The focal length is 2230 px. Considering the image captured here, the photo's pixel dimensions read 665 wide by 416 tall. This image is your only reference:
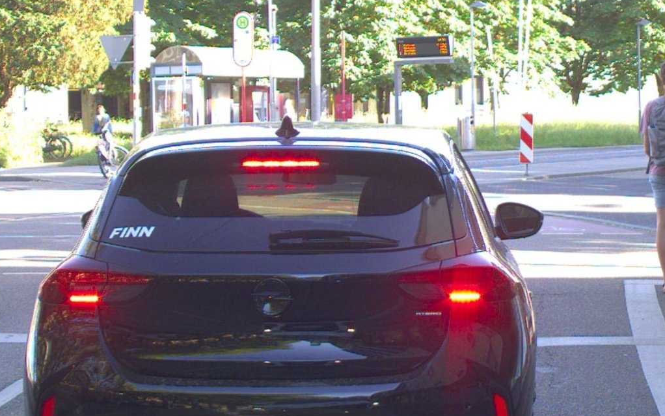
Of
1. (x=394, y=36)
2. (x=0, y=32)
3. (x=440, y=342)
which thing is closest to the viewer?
(x=440, y=342)

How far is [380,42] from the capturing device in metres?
75.4

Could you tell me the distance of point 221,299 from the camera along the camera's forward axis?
6.98 meters

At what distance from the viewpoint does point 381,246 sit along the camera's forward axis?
700cm

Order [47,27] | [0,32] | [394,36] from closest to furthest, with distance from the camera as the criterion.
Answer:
[0,32]
[47,27]
[394,36]

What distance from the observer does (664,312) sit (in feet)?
53.6

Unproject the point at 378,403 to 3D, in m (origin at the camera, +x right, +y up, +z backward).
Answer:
(0.14, -0.60, -6.93)

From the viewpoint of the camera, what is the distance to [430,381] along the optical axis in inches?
278

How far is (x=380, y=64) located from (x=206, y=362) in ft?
228

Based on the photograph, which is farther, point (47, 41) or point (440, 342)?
point (47, 41)

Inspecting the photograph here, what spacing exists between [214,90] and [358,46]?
17.6 metres

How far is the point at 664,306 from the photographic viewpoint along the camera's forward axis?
16889 millimetres

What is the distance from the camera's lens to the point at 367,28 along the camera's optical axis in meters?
75.8

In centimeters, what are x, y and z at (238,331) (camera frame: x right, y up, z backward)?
(-30, -39, -706)

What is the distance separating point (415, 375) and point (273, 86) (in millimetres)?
56738

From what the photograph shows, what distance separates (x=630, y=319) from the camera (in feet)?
52.1

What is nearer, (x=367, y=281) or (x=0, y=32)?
(x=367, y=281)

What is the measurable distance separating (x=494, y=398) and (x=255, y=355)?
757 mm

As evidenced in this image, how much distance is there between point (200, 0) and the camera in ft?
252

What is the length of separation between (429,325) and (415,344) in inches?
4.7

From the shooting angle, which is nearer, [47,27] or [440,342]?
[440,342]

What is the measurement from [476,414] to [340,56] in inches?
2741

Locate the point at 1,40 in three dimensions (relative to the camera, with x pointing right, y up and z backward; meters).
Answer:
(-9.60, 4.82, -65.06)
